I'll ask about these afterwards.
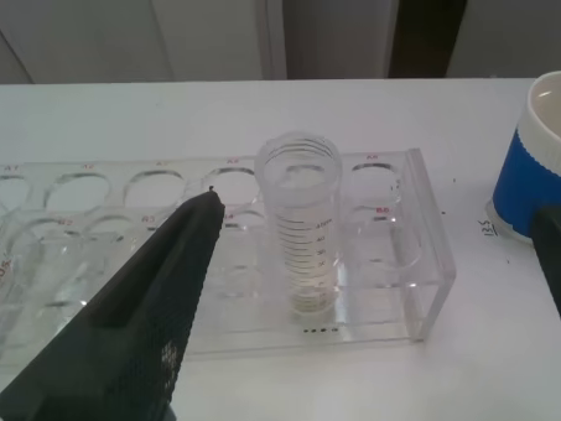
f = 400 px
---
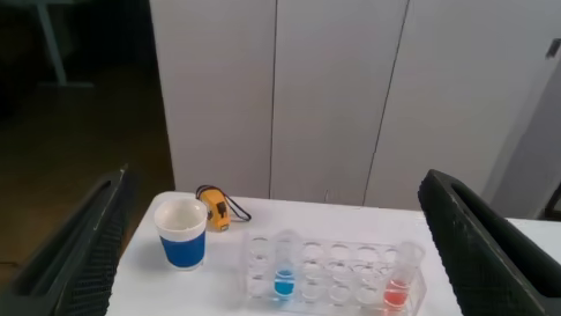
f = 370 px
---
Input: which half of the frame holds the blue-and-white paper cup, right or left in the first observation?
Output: right
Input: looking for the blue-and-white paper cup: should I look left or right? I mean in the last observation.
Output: left
